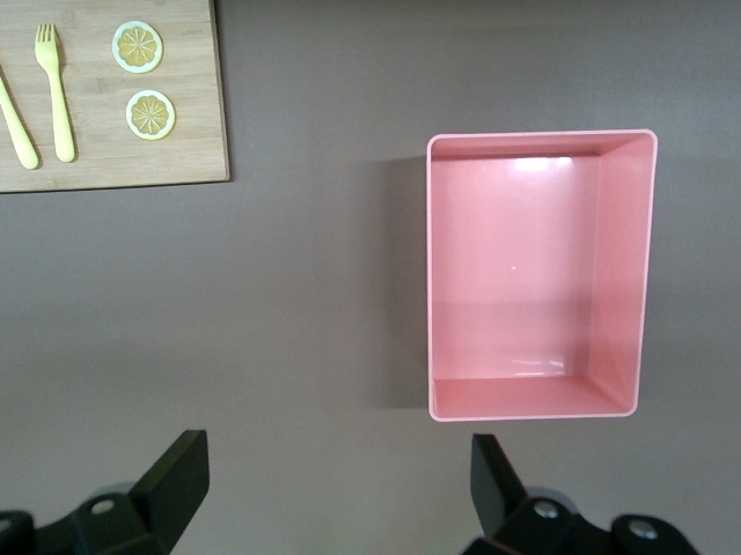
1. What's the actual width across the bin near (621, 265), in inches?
10.0 inches.
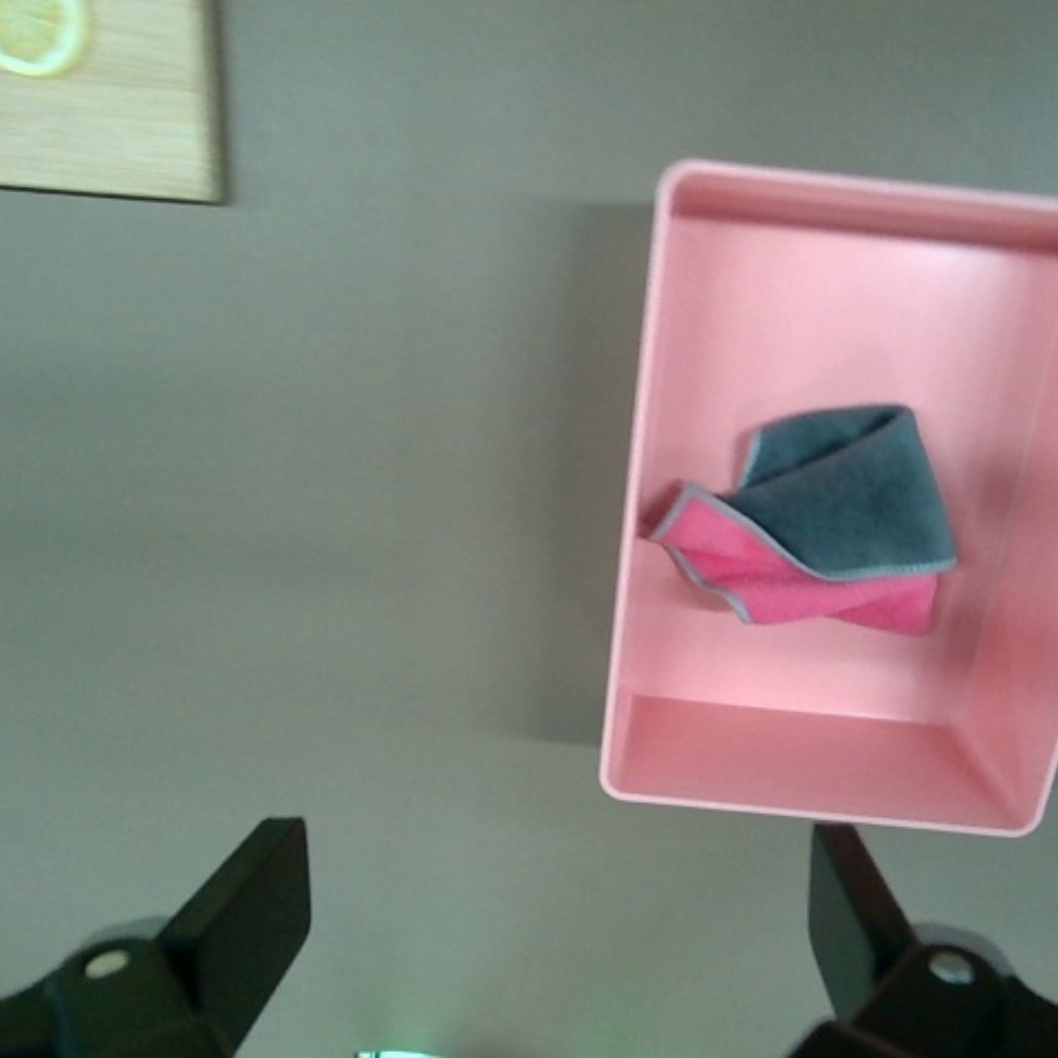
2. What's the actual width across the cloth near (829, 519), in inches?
4.7 inches.
